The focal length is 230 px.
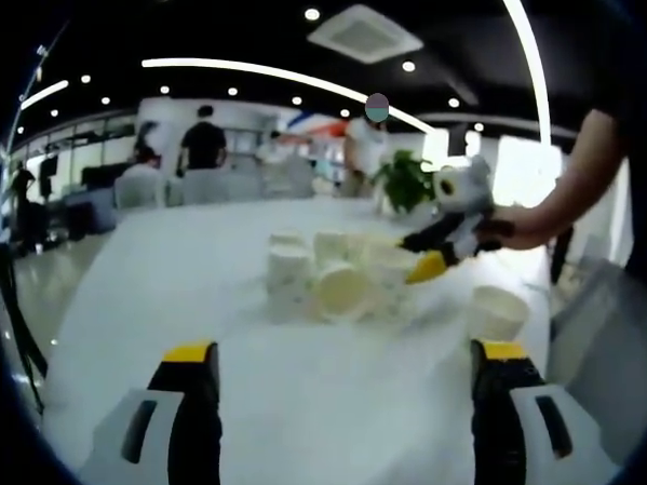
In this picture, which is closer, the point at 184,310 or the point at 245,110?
the point at 184,310

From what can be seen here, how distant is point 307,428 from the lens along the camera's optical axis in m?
0.139

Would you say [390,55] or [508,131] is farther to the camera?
[508,131]

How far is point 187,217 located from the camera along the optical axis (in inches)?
29.53

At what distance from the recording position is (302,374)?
19.7cm

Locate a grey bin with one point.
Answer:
(602, 348)

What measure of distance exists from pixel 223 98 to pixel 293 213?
4.713 metres

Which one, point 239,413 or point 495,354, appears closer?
point 495,354

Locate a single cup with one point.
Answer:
(496, 310)

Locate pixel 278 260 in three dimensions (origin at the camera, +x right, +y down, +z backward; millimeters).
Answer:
(-51, 21, -255)

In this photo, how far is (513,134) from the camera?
130.47 inches

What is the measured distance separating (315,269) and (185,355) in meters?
0.211

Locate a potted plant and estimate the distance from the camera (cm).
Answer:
(402, 180), 84.0 cm

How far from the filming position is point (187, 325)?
23.7 centimetres

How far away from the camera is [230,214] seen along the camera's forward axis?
830 mm

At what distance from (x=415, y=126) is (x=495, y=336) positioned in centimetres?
628.0

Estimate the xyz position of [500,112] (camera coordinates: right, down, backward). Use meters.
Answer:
(3.417, -2.592, -2.958)

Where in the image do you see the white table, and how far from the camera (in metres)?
(186,272), 0.364 metres

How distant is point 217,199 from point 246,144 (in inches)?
166.42

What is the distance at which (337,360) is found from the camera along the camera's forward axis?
21.9cm

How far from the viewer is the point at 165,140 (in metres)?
2.374
